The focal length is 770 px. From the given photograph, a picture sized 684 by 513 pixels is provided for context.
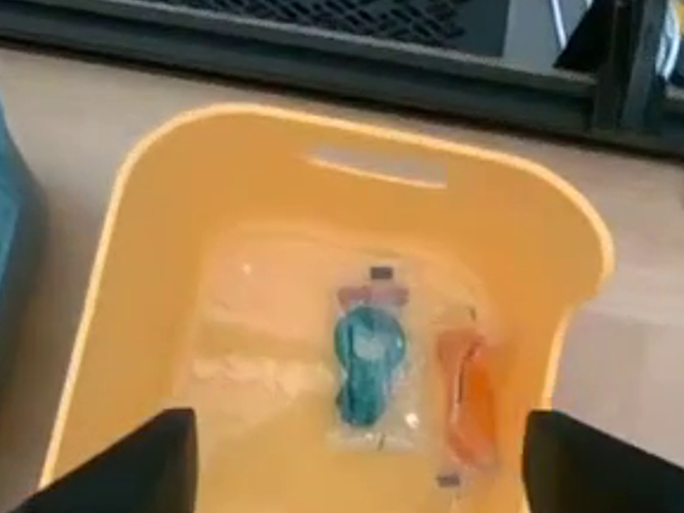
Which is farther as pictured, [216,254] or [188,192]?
[216,254]

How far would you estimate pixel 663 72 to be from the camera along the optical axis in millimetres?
293

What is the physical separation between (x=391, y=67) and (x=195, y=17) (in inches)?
3.09

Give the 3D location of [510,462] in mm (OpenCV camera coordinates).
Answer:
(55, 68, 252)

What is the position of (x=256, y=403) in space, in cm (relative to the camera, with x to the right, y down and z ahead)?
(-3.2, 5.5, 28.2)

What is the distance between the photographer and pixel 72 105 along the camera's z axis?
12.11 inches

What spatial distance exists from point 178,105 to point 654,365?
211 mm

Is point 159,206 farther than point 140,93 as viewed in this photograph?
No

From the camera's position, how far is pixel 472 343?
11.22 inches

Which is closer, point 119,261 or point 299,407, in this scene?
point 119,261

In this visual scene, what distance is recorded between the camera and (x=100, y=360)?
0.722 feet

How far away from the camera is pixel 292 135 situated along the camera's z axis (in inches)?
9.10

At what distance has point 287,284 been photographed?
0.29 m

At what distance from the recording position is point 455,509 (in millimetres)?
274

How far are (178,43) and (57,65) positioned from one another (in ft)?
0.18

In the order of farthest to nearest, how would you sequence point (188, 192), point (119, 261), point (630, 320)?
point (630, 320), point (188, 192), point (119, 261)

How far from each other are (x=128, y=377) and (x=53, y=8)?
157 millimetres

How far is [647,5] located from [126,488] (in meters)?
0.27

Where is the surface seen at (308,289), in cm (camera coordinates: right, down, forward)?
(-1.3, 1.3, 29.2)

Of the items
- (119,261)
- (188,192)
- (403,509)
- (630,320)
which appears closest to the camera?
(119,261)

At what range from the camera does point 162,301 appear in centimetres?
26.3

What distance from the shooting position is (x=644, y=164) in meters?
0.31

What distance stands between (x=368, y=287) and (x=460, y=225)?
4.7 cm
